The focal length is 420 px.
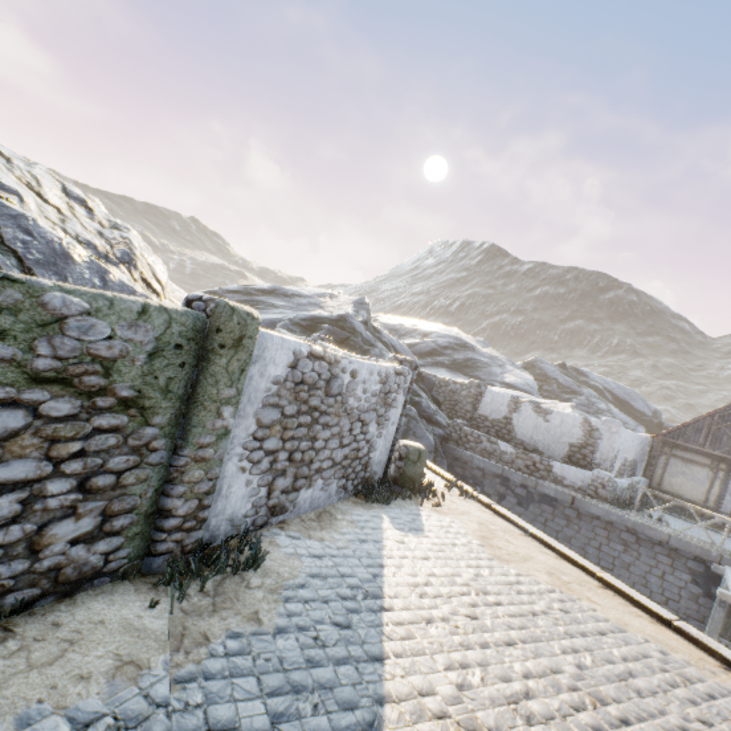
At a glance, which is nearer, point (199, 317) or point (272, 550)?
point (199, 317)

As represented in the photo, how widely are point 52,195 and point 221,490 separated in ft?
35.3

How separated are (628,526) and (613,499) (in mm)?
1375

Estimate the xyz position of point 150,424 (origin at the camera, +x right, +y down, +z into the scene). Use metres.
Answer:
(-2.24, 0.62, 4.47)

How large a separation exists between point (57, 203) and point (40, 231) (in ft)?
24.6

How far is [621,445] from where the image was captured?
57.6 feet

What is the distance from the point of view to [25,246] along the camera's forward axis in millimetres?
5410

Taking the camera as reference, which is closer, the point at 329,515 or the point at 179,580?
the point at 179,580

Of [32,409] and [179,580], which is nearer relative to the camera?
[32,409]

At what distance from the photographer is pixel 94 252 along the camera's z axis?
1071cm

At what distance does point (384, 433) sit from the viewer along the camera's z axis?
981 cm

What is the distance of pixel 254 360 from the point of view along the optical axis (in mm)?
5552

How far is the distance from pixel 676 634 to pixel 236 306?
8.66 meters

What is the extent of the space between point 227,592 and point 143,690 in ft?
4.86

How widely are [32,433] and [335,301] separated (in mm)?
25238

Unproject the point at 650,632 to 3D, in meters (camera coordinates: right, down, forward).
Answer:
(4.66, 4.36, 6.73)

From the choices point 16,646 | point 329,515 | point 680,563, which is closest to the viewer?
point 16,646

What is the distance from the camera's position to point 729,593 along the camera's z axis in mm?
10570

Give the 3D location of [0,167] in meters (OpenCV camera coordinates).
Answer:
(-8.53, -4.62, 10.21)

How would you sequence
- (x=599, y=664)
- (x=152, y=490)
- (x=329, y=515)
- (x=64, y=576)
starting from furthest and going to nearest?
(x=329, y=515) → (x=599, y=664) → (x=152, y=490) → (x=64, y=576)

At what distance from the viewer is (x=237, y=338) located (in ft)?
16.4

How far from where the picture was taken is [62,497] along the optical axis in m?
3.91

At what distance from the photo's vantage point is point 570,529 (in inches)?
632
